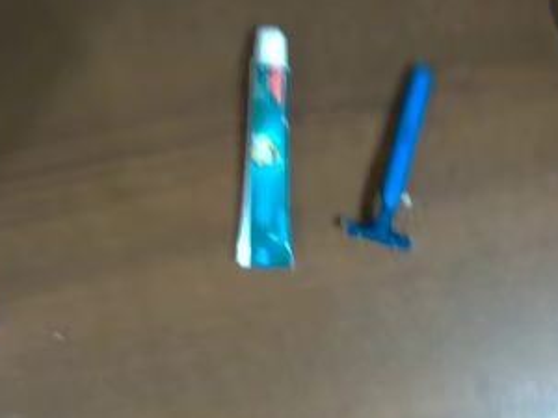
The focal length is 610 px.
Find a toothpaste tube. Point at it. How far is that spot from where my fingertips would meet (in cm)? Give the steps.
Where the fingertips would meet: pixel (244, 399), depth ~ 9.5 cm
Toothpaste tube: pixel (265, 223), depth ~ 37.1 cm
Forward = object depth - fingertip depth = 37.1 - 9.5 = 27.6 cm
Right of the fingertips ~ 1.2 cm
Down from the fingertips ~ -0.7 cm
Total distance = sqrt(forward**2 + right**2 + down**2) = sqrt(27.6**2 + 1.2**2 + (-0.7)**2) = 27.6 cm
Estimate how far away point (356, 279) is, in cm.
37.4
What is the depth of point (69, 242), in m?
0.392
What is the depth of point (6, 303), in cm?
39.0
